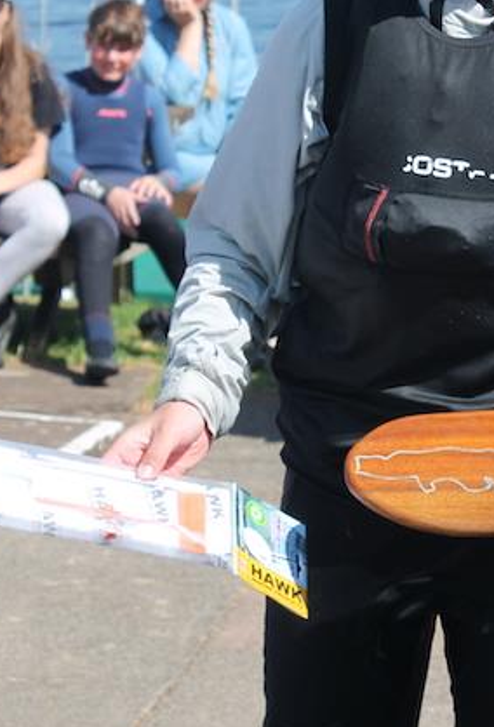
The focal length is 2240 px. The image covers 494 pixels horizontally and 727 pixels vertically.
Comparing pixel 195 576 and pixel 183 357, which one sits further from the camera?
pixel 195 576

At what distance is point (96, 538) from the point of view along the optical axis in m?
2.65

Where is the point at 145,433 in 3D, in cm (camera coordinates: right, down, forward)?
(-13, 9, 284)

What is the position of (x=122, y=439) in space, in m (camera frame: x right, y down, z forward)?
(-0.16, 0.10, 2.84)

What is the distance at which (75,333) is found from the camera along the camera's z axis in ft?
30.8

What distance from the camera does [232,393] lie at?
9.68 ft

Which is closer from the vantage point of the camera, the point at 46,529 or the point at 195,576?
the point at 46,529

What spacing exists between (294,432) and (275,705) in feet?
1.19

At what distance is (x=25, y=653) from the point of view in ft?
17.4

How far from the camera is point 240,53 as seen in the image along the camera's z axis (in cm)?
1031

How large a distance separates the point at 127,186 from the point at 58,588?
3.66m

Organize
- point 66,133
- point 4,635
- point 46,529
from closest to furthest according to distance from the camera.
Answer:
point 46,529 → point 4,635 → point 66,133

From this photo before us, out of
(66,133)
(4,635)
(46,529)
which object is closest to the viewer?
(46,529)

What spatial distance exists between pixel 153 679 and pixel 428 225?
254 cm

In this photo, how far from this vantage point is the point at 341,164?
2850 millimetres

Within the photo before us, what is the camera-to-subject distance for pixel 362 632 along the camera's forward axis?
289cm

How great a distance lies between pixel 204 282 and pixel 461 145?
0.42 m

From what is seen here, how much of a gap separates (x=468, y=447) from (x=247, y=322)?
1.28 ft

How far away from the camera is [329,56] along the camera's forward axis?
9.46ft

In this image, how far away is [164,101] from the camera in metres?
9.76

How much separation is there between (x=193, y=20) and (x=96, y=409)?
2781mm

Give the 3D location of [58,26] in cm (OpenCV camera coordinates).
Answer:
(-234, -417, 2774)
